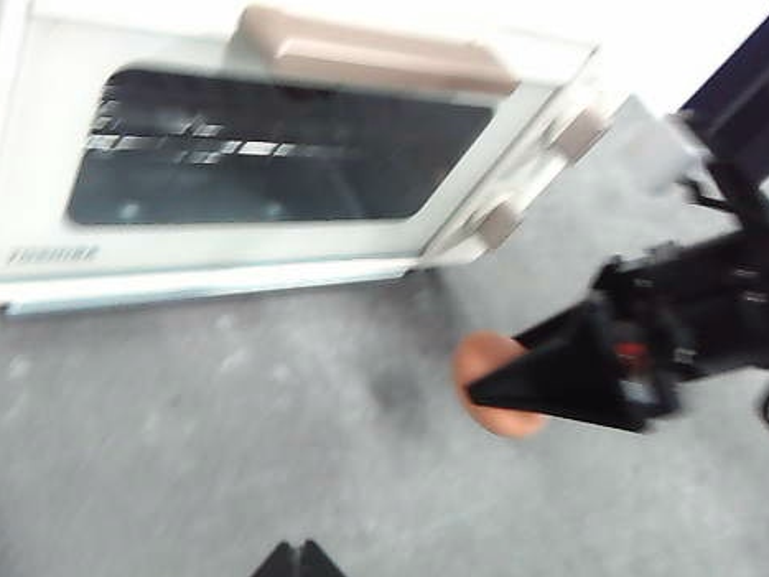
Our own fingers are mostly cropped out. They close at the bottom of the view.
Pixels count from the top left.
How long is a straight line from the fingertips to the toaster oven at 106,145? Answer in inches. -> 9.0 in.
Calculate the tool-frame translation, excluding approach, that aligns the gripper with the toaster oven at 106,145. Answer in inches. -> Left: 3.1 in; up: 2.1 in.
